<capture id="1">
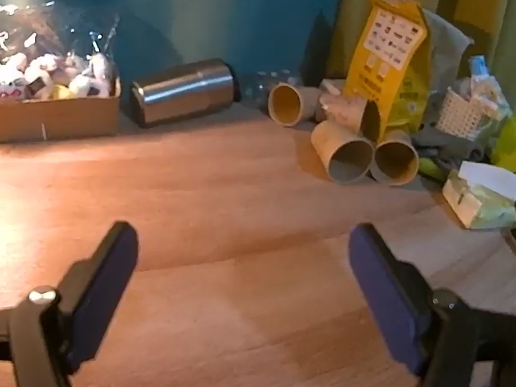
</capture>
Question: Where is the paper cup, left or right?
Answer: Right

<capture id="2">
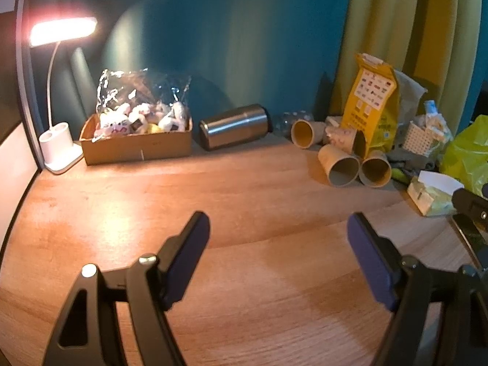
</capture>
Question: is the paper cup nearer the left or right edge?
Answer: Right

